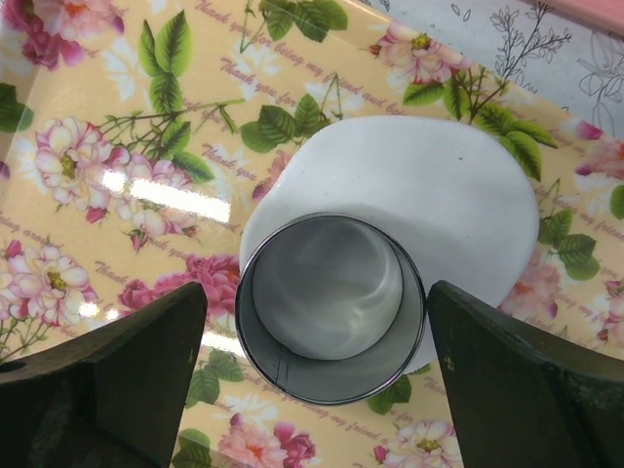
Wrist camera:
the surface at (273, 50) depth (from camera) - 6.9 in
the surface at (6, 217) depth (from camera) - 7.2 in
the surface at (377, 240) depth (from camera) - 6.9 in
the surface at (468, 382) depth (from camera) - 4.2 in
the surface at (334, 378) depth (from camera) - 6.5 in
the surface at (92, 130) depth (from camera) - 7.0 in
